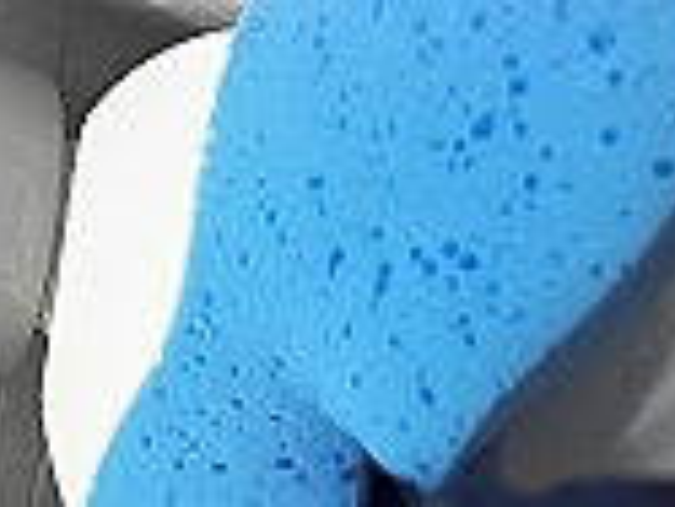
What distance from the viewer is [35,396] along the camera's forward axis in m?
0.72

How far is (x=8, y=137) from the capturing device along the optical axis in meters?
0.45

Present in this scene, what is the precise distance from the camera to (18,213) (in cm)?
46.3

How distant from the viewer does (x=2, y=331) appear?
49.1 centimetres

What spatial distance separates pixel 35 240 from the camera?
0.48 m

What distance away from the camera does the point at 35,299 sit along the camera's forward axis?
49.6 centimetres
